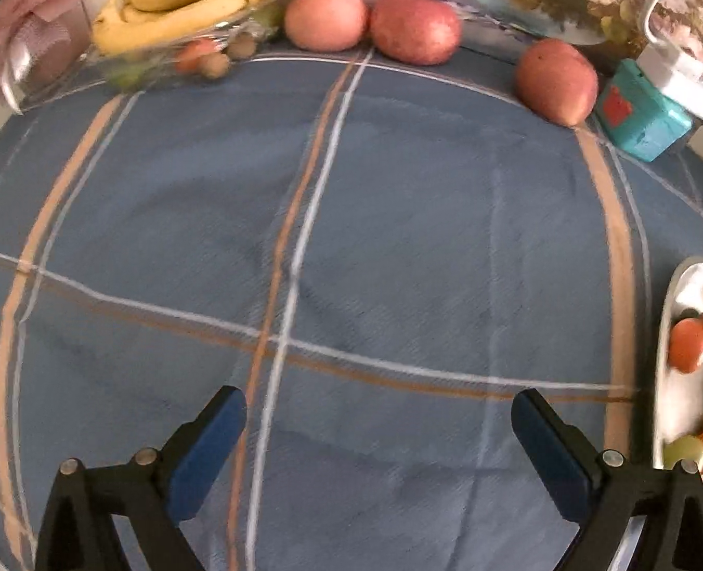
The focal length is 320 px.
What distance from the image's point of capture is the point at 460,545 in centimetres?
11.2

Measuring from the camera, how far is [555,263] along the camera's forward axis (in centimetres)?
16.1

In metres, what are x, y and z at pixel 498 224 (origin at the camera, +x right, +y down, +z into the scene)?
(0.084, -0.035, 0.168)

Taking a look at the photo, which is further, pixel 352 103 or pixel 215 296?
pixel 352 103

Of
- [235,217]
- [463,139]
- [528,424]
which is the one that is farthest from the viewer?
[463,139]

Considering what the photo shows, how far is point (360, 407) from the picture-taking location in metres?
0.136

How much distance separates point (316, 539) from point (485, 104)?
303mm

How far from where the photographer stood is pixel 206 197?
0.558ft

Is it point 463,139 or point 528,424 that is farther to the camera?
point 463,139

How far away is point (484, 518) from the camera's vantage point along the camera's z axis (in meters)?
0.118

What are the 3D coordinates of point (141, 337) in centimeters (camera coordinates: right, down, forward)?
(-11.2, 2.6, 14.2)

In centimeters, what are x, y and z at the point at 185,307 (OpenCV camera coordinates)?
(-8.6, 1.1, 14.9)

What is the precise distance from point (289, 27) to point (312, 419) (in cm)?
29.0

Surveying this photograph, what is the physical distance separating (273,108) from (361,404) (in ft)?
0.638

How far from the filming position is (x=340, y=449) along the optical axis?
13.0cm

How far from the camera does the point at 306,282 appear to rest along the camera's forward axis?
0.508ft

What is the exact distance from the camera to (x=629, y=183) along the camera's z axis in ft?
0.632

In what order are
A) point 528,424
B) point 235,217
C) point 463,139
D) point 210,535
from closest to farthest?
point 528,424, point 210,535, point 235,217, point 463,139

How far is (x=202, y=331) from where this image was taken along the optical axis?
0.145 meters

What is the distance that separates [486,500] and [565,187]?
0.667 ft

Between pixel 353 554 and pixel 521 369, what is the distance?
125 mm

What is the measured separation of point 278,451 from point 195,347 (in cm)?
6.3
